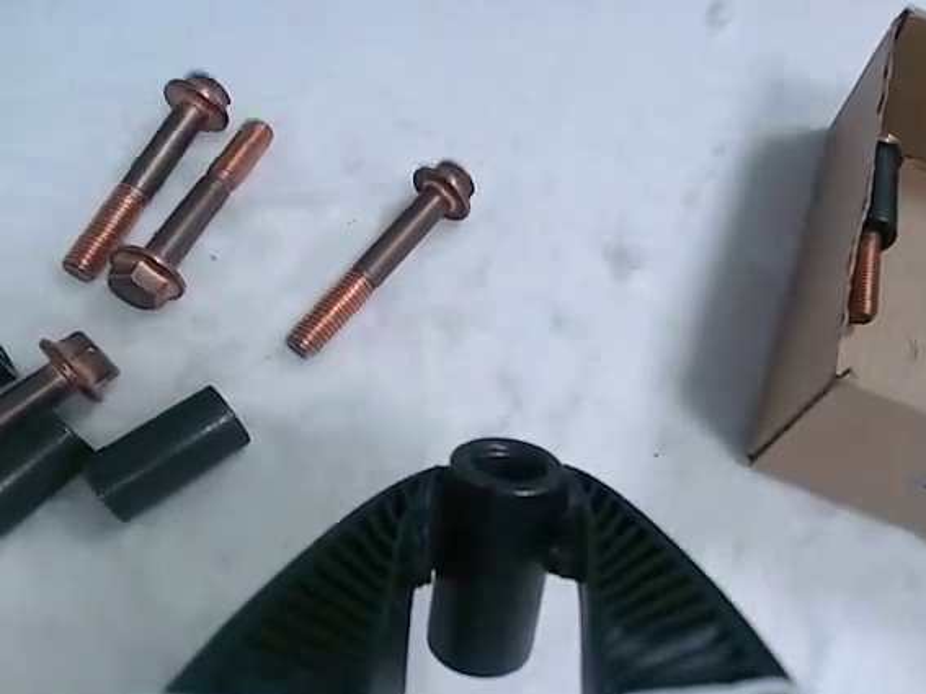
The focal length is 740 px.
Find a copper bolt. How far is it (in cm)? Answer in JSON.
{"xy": [198, 98], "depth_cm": 22.7}
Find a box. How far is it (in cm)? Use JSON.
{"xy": [905, 417], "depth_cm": 16.2}
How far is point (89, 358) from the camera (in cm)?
18.4
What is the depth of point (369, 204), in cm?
23.8
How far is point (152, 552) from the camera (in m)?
0.177
